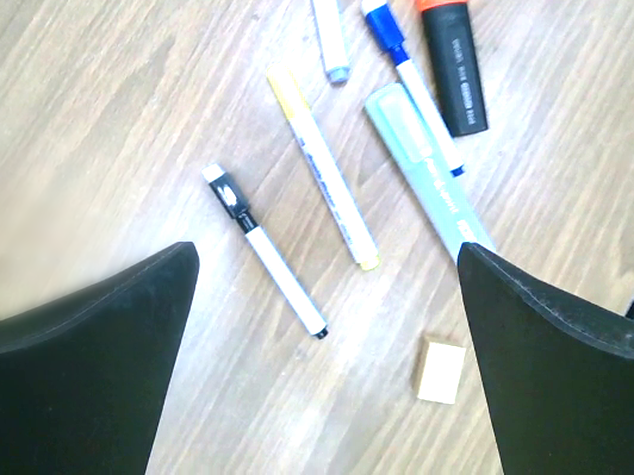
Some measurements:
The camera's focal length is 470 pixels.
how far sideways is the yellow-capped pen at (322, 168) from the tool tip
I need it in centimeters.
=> From here, 0.7 centimetres to the left.
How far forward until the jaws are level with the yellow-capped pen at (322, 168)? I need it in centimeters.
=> Roughly 9.4 centimetres ahead of the tips.
